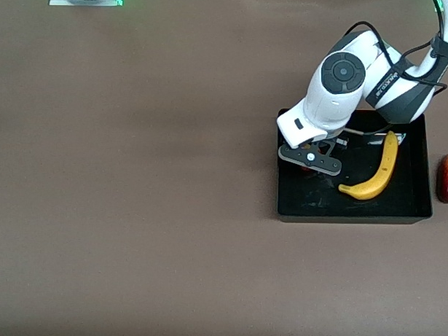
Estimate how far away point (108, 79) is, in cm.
118.6
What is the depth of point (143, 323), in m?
1.00
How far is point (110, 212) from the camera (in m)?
1.08
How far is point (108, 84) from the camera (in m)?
1.18
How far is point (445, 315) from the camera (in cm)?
100.7
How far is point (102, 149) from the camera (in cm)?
112.5
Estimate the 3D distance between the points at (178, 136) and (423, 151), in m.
0.57
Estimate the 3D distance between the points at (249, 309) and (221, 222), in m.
0.20
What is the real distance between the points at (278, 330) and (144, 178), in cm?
45.7
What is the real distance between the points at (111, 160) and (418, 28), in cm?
83.8
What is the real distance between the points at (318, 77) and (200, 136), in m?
0.47
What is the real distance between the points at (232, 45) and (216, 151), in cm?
29.0
